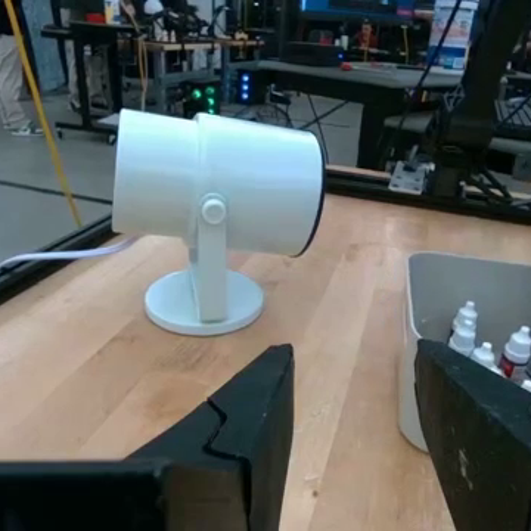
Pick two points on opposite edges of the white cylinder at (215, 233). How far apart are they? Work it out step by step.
Physical span ≈ 16.8 cm
Opposite edges: (208, 336), (223, 117)
Apparent span = √((223 - 208)² + (336 - 117)²) = 220 px
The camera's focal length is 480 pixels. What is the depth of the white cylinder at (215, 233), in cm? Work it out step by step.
Distance from the camera = focal length · physical span / apparent span = 480 · 16.8 / 220 = 36.7 cm
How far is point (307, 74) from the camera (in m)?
1.191
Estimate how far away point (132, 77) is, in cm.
354.5
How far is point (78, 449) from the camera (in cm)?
26.7
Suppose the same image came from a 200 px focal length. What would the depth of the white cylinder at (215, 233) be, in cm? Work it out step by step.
Distance from the camera = focal length · physical span / apparent span = 200 · 16.8 / 220 = 15.3 cm
